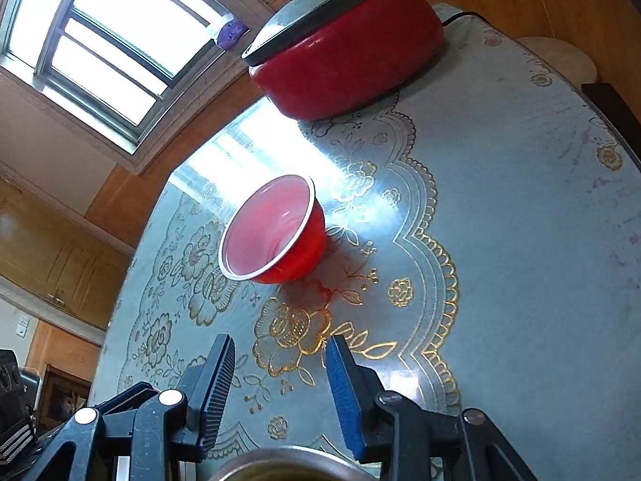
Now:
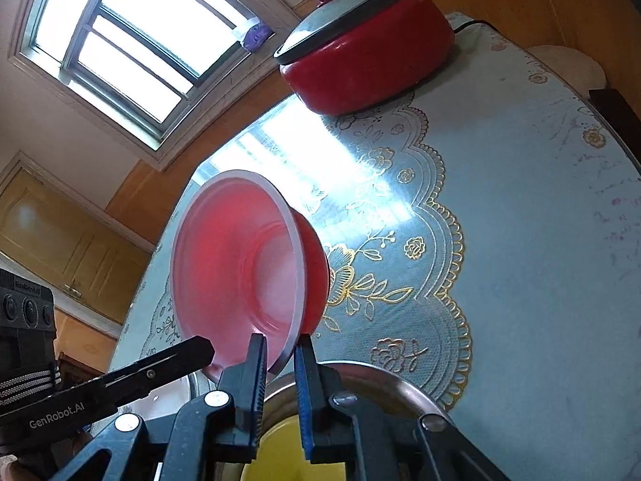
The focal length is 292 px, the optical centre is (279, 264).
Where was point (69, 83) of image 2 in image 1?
[43, 89]
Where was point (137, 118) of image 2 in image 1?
[112, 122]
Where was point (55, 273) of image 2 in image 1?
[38, 283]
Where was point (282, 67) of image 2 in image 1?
[251, 69]
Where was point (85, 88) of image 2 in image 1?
[59, 94]
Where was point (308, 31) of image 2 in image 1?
[278, 27]
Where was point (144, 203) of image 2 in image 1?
[123, 208]
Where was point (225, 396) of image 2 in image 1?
on the gripper
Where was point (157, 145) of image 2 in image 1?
[133, 149]
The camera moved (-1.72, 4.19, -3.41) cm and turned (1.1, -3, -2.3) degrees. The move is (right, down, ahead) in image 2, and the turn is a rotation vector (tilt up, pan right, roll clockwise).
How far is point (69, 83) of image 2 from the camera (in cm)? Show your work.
In image 1: (43, 89)
Lens distortion: too large to triangulate
Estimated depth ≈ 129.4 cm
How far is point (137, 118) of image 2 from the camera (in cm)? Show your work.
In image 1: (112, 122)
Lens distortion: too large to triangulate
Estimated depth ≈ 166.3 cm
